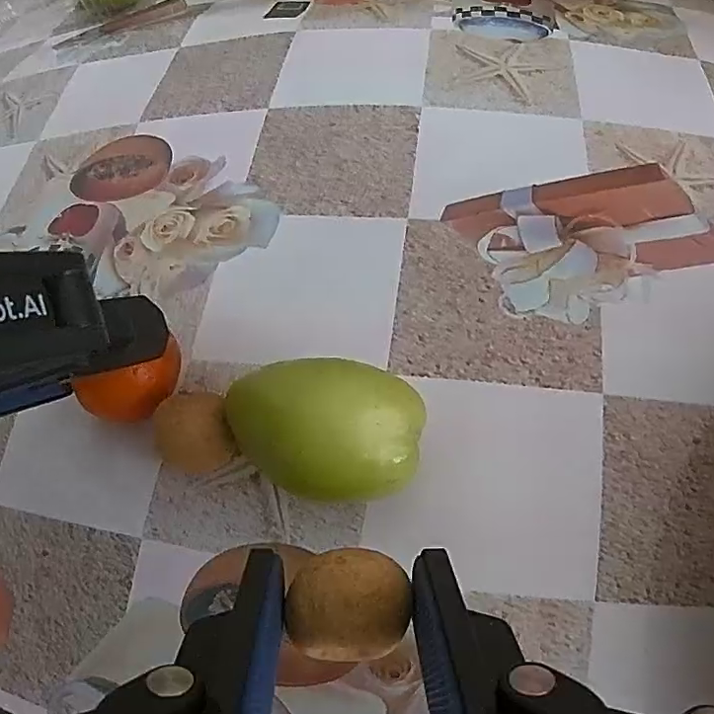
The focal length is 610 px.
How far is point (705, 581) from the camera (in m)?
0.14
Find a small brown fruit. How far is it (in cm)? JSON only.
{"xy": [346, 608], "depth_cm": 11.3}
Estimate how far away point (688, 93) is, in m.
0.21
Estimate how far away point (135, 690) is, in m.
0.07
